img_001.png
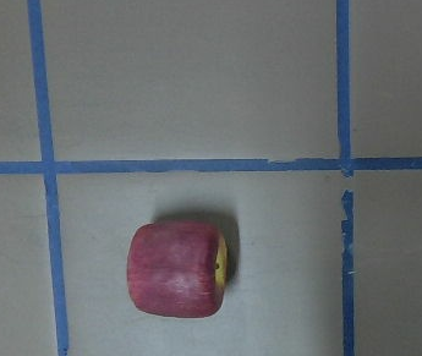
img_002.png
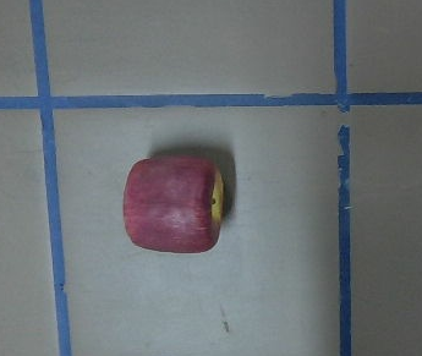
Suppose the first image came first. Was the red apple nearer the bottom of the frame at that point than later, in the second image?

yes

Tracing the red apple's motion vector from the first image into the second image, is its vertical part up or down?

up

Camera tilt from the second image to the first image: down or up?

up

